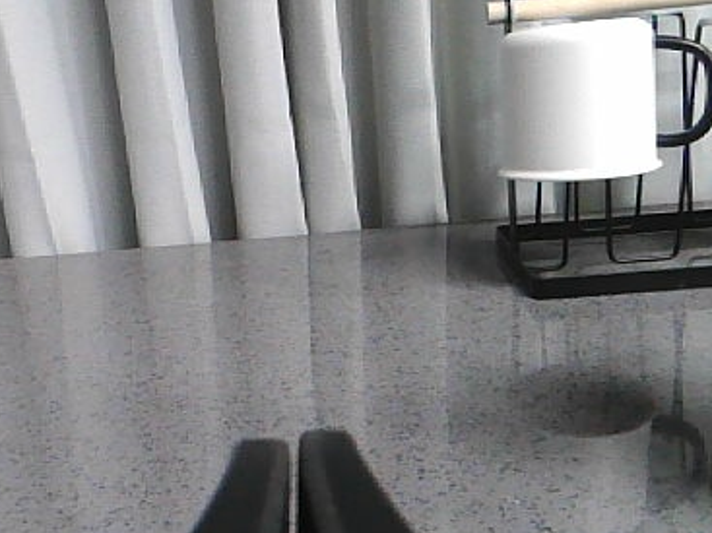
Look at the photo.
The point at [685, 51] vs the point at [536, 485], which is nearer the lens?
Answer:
point at [536, 485]
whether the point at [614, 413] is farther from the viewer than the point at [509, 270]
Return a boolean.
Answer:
False
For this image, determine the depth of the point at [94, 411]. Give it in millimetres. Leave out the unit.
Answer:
480
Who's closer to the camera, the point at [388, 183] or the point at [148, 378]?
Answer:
point at [148, 378]
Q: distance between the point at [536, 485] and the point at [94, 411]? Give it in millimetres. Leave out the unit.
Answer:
226
